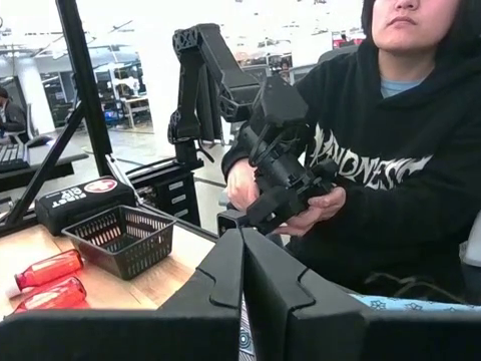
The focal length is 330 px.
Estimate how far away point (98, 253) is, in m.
0.462
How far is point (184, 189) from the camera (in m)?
0.956
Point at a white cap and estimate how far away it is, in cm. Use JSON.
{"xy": [12, 290], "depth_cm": 45.5}
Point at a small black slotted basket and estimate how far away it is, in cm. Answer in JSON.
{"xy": [121, 239], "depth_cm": 57.7}
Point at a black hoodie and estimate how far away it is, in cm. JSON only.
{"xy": [417, 143], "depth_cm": 49.0}
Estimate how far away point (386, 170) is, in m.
0.514
